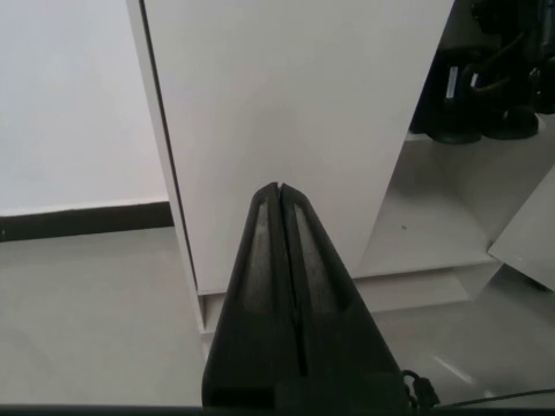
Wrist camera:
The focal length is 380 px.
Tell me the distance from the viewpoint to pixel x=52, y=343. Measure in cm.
49.6 cm

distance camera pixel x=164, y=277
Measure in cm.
56.8 cm

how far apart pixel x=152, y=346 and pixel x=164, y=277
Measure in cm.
10.4 cm

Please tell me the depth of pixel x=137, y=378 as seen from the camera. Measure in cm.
47.9 cm

